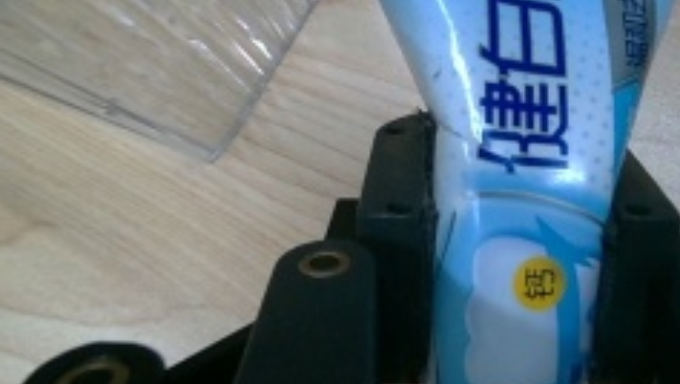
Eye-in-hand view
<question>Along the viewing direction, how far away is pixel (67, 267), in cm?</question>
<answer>19.2 centimetres</answer>
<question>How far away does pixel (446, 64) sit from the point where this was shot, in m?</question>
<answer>0.077 metres</answer>
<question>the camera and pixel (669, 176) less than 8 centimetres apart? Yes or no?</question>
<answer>no</answer>
